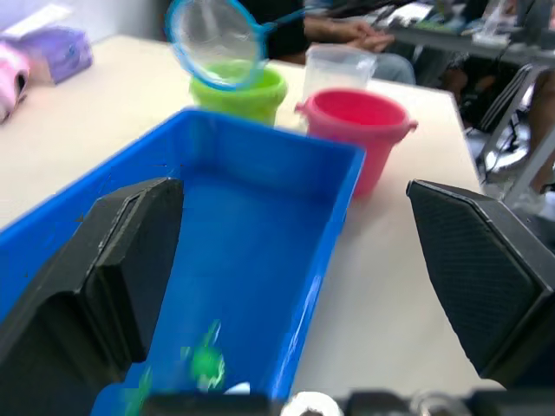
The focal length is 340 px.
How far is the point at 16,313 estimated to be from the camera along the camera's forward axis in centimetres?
5.1

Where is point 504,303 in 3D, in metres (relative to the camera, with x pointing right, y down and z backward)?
(0.041, 0.018, -0.062)

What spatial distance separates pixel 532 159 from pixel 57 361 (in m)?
1.567

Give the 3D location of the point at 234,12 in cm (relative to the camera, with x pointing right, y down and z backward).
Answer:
(-3.5, -15.8, -27.5)

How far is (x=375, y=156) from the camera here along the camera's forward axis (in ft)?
1.087

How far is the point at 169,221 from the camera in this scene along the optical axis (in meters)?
0.084

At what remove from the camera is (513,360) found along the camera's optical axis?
62 mm

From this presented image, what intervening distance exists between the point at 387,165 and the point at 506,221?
1.252 feet

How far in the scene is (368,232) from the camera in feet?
1.086

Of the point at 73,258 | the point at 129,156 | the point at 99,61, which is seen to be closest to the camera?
the point at 73,258

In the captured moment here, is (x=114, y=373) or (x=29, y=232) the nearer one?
(x=114, y=373)

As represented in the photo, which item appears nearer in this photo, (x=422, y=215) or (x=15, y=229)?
(x=422, y=215)

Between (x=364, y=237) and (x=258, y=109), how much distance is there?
16.3 cm

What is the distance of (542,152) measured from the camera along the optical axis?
3.975ft

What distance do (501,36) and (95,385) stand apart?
4.472 ft

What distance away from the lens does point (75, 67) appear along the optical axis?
0.588 meters

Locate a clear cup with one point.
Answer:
(340, 69)

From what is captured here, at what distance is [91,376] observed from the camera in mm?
61
